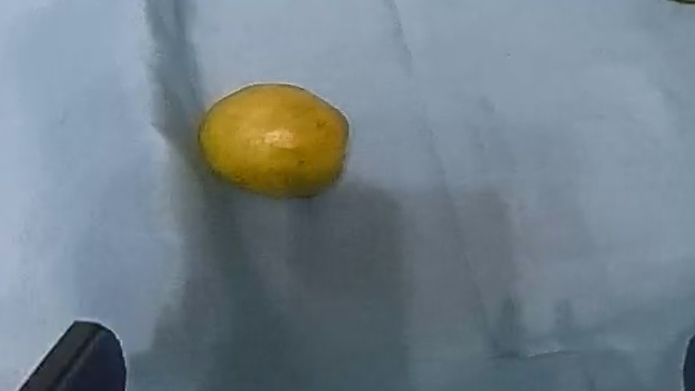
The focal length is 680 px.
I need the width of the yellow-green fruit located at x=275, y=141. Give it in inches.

2 inches

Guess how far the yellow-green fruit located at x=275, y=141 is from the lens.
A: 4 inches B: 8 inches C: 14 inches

B: 8 inches

